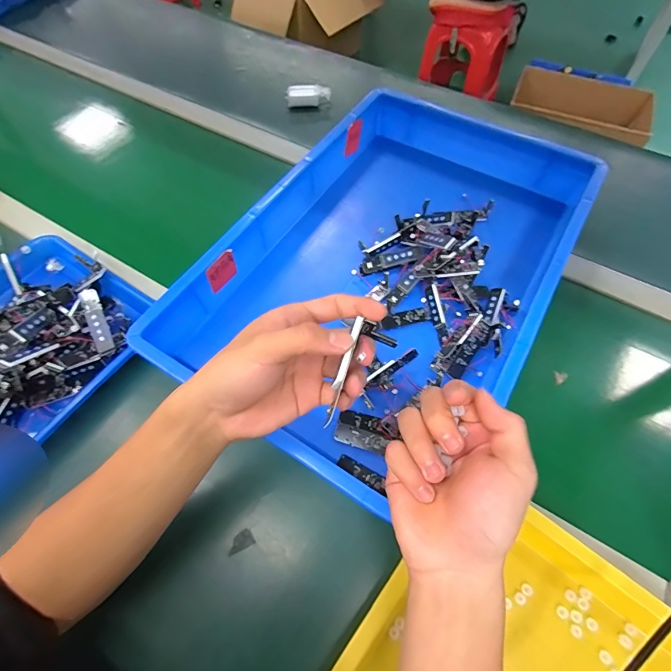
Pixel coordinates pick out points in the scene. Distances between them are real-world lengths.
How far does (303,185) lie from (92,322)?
0.326 meters

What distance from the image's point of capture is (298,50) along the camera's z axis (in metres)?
0.828

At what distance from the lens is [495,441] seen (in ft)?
0.772

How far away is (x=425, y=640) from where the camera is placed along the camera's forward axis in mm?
226

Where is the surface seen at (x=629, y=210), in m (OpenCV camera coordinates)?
(0.530, -0.226, 0.685)

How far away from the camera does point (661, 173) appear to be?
0.653 meters

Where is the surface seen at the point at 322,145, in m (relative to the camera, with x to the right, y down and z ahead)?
(-0.018, -0.272, 0.544)

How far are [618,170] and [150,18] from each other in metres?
1.134

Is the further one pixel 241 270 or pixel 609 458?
pixel 609 458

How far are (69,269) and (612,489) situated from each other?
2.730ft

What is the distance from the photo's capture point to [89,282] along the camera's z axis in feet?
1.588

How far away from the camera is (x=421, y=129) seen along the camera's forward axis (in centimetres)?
62.8

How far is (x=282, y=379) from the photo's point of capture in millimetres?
273

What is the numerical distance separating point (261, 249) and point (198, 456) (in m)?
0.324

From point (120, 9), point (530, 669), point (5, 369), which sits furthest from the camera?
point (120, 9)

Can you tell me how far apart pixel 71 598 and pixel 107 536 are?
0.056 m

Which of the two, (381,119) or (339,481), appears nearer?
(339,481)

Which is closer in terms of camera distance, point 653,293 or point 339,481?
point 339,481

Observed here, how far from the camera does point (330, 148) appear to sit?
0.564 meters

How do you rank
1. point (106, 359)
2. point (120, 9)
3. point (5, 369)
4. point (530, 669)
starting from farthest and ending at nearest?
point (120, 9)
point (106, 359)
point (5, 369)
point (530, 669)

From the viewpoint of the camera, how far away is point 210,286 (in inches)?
18.26

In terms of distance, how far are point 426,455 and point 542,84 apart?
208.5cm

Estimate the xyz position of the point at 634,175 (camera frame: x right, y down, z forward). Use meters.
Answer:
(0.525, -0.280, 0.668)
